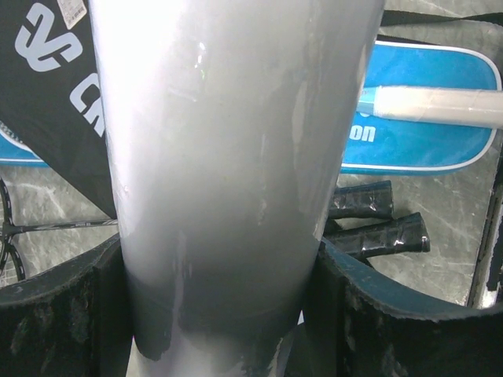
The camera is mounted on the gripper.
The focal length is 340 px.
Q: lateral offset of the tube at <232, 76> from the end effector's fingertips. Give it in inches. Leave out the unit. Positive means right.
Answer: +0.2
Looking at this frame, should the TCP go left to align with the blue cover at <394, 147>? Yes or no?
Answer: no
You're trying to reach the black cover at <26, 93>. Move left or right?
Answer: left
